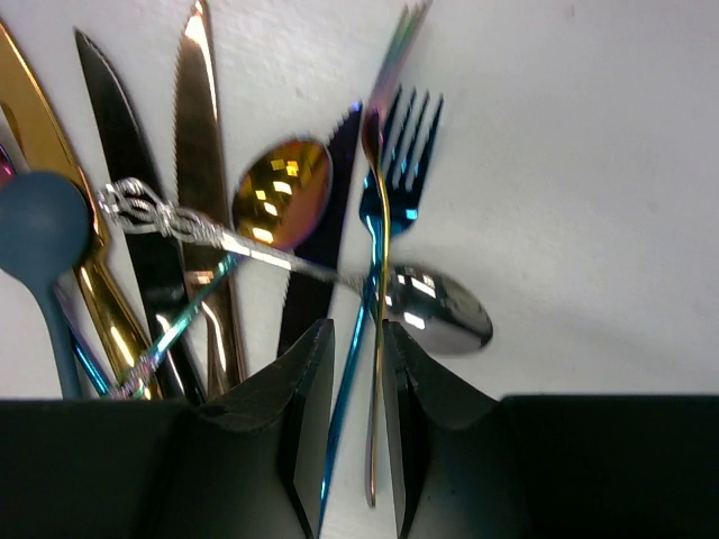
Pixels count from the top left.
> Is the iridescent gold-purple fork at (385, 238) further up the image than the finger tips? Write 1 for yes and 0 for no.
1
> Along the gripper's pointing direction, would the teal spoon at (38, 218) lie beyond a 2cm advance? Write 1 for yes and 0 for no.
1
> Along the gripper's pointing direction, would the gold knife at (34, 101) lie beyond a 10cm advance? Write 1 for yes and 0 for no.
0
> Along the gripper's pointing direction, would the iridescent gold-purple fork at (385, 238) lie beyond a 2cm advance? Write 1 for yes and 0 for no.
1
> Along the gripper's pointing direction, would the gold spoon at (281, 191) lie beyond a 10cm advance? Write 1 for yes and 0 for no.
0
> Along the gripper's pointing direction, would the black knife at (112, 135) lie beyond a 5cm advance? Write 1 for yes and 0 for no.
1
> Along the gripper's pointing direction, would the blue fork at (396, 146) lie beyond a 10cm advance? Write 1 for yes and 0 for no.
0
